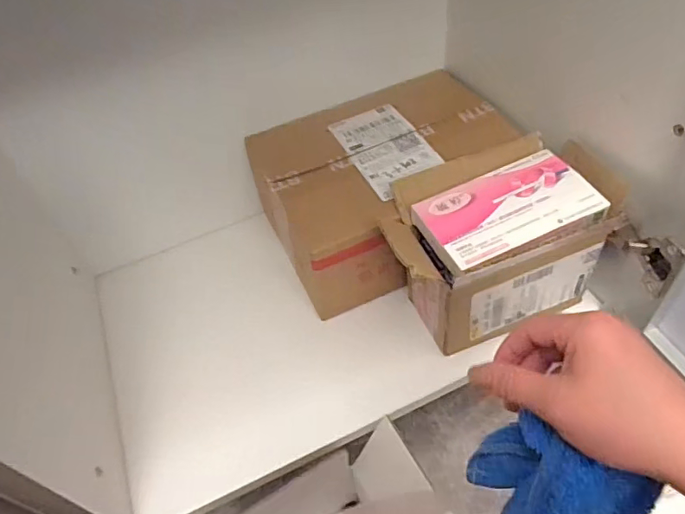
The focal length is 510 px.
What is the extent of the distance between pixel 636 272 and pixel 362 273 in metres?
0.23

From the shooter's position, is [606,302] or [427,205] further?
[606,302]

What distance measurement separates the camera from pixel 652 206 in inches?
15.22

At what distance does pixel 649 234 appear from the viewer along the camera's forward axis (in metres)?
0.40

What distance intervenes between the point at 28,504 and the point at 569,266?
440mm

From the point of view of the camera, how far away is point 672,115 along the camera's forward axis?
13.88 inches

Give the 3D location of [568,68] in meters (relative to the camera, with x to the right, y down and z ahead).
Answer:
(0.193, -0.160, 0.438)

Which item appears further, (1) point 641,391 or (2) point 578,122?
(2) point 578,122

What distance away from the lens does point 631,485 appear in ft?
0.92

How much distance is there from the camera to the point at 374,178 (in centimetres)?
48.1

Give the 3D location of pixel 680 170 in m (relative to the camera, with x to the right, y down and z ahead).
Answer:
(0.232, -0.060, 0.353)

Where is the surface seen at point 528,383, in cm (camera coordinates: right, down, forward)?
(9.8, 6.6, 26.9)

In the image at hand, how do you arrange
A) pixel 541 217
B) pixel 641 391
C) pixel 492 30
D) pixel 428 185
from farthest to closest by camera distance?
pixel 492 30, pixel 428 185, pixel 541 217, pixel 641 391

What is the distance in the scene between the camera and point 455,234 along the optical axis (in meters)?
0.41

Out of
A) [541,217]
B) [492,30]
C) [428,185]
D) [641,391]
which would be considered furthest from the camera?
[492,30]

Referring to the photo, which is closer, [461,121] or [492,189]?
[492,189]

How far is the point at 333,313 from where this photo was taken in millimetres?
514

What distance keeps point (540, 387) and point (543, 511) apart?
0.245ft

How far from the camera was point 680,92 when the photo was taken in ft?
1.12

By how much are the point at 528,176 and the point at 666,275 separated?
5.12 inches

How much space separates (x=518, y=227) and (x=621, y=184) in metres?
0.09

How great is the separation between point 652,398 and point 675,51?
0.24m

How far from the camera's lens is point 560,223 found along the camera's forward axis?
1.310ft
